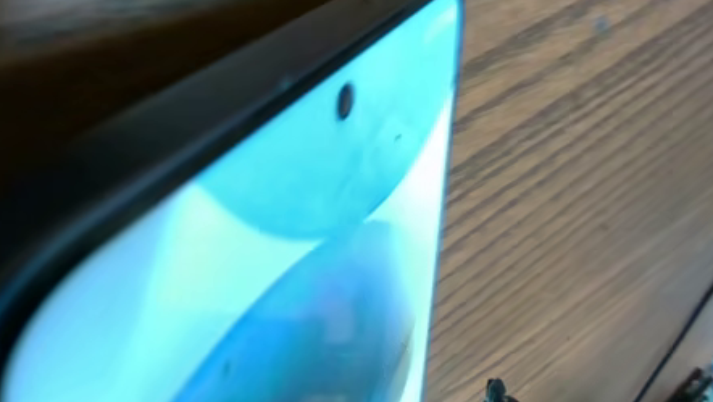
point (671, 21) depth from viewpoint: 132 millimetres.
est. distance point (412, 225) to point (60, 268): 55 millimetres.
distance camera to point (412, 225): 87 millimetres.
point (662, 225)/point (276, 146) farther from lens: Point (662, 225).
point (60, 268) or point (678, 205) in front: Point (60, 268).
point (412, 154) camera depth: 79 millimetres.
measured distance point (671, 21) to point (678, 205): 107 millimetres.
